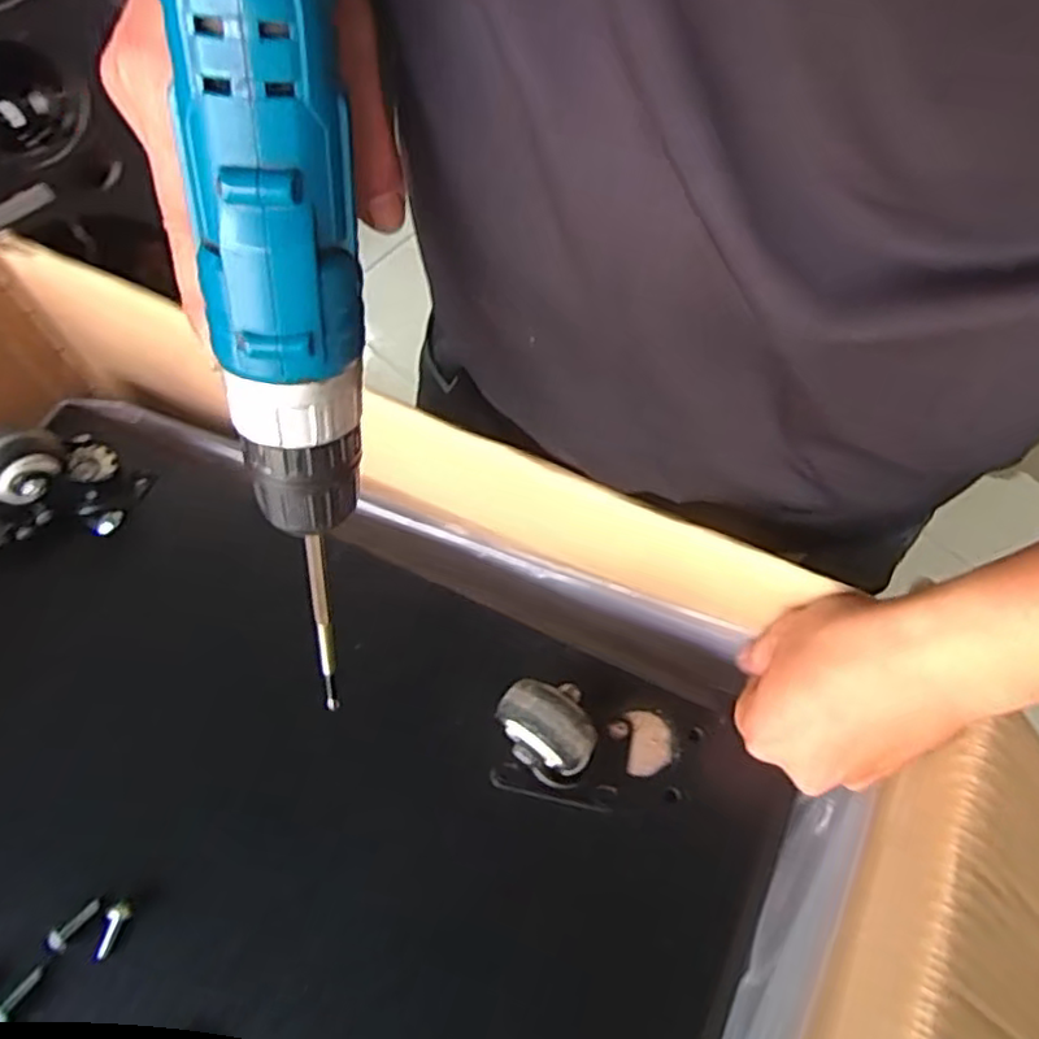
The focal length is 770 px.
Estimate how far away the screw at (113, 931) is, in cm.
37.2
